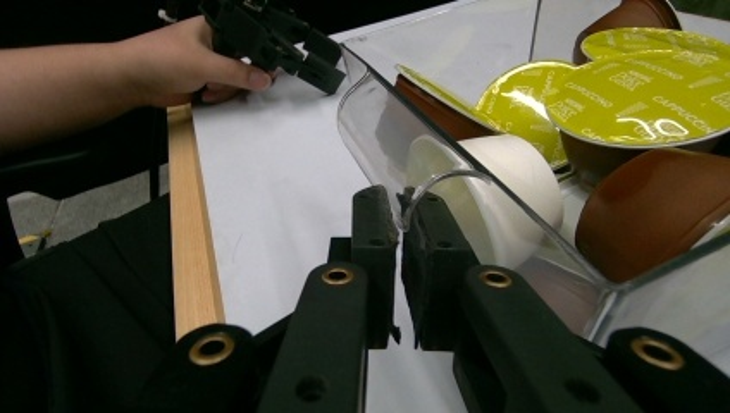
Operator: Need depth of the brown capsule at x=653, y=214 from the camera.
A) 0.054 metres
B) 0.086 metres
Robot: B
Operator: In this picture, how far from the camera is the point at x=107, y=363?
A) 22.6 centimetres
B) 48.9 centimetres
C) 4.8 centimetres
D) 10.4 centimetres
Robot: A
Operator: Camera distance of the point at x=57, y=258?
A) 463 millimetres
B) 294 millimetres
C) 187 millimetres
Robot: B
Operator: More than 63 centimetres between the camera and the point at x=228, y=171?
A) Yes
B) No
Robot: B
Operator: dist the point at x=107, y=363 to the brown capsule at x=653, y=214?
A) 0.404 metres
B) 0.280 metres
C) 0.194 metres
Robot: B
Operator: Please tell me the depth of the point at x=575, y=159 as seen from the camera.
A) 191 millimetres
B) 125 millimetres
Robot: B
